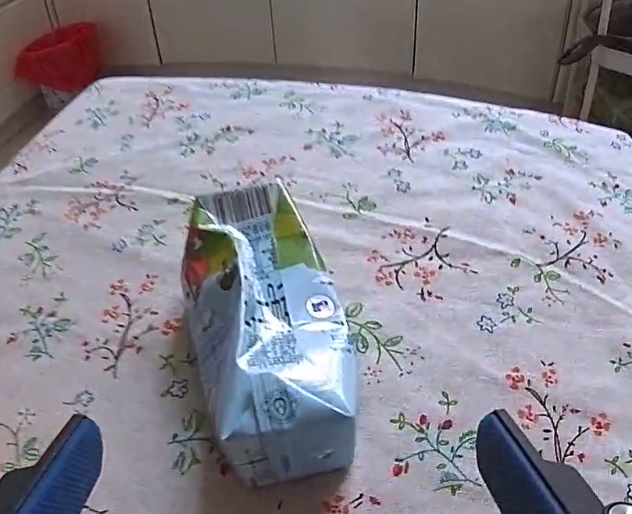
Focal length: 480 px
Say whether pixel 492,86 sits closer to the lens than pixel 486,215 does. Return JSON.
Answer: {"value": false}
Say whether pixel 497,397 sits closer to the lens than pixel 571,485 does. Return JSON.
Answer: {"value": false}
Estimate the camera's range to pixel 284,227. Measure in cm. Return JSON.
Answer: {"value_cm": 20.5}
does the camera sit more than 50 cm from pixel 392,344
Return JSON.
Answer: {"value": false}
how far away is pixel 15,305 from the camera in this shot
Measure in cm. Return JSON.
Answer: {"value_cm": 22.7}
